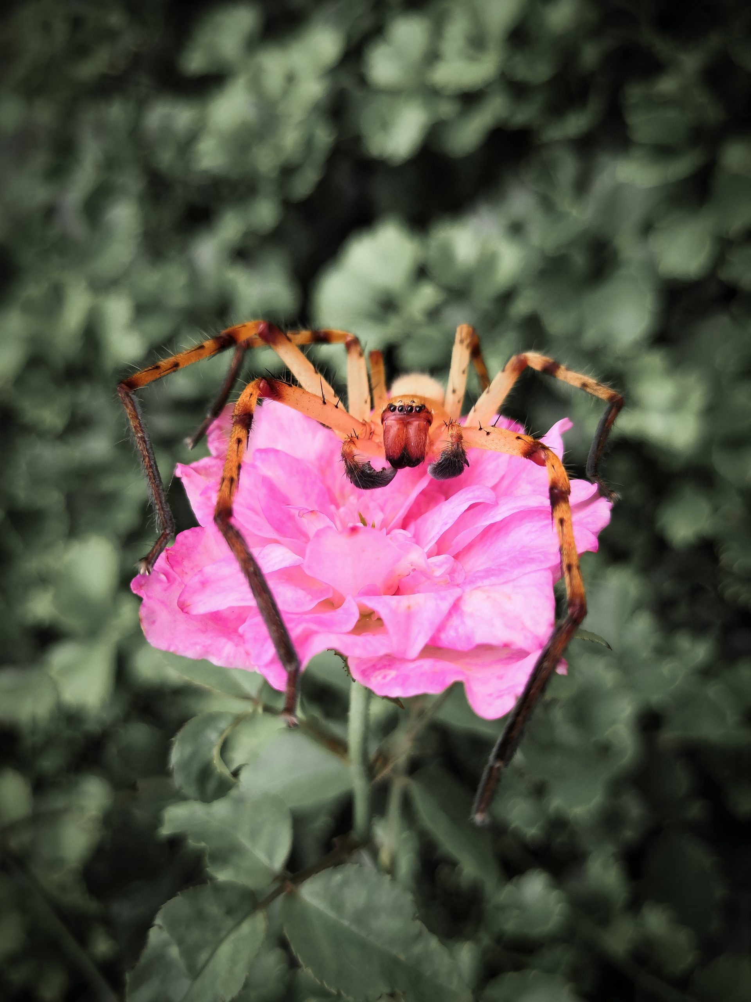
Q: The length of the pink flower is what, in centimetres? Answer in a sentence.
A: I make the pink flower about 6.3 cm.
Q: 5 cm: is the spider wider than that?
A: yes
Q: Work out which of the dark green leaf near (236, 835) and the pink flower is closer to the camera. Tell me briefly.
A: The pink flower, I think.
